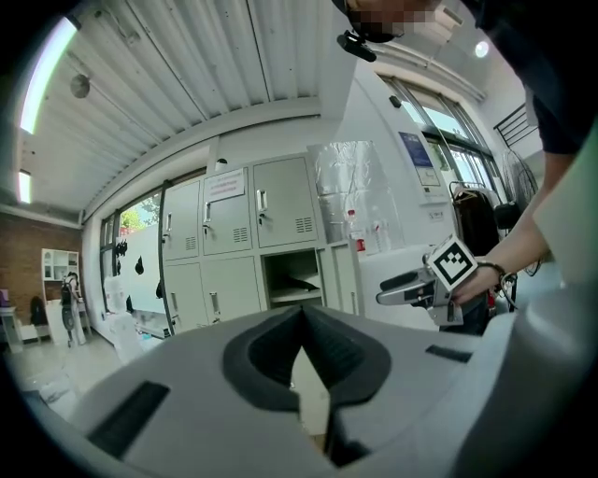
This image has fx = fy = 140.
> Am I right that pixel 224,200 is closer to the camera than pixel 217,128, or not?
Yes.
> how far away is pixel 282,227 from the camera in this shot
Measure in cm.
About 60 cm.
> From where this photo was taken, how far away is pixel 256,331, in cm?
About 7 cm.
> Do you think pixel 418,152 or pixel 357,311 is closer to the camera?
Pixel 357,311.
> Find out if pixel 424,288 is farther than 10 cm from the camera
Yes.
